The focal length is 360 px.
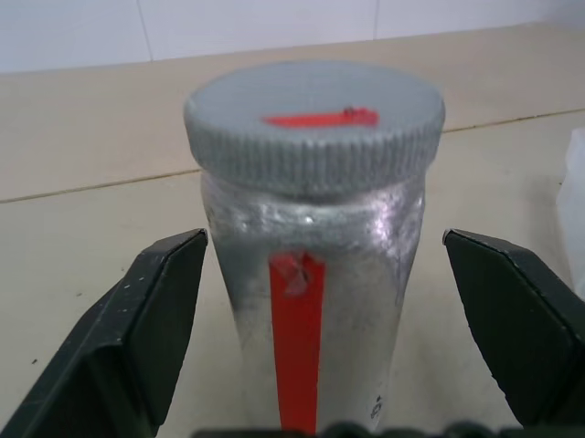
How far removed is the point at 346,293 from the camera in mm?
64

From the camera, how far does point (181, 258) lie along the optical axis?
0.260 feet

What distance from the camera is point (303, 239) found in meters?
0.06

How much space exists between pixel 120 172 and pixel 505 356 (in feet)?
0.87

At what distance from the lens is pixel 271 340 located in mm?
71

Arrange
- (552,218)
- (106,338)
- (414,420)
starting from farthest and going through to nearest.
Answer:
1. (552,218)
2. (414,420)
3. (106,338)

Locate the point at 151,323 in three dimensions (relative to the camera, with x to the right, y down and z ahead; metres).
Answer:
(-0.025, 0.019, 0.064)

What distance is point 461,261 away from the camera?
0.305ft

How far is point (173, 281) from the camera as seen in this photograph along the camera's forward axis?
0.242 ft

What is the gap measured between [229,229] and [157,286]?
0.062 feet

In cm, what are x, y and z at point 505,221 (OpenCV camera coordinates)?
(12.1, 0.1, 20.3)

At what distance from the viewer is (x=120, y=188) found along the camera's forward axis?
24.8 cm

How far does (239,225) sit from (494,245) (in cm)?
5.8

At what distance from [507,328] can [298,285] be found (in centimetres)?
4.6

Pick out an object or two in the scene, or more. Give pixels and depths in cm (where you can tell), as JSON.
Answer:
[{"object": "jar", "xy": [316, 337], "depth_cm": 6.7}, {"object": "desk", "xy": [81, 227]}, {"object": "lid", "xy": [316, 123]}]

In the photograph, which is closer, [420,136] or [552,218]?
[420,136]

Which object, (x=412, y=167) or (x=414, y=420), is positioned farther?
(x=414, y=420)

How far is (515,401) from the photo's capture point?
70mm
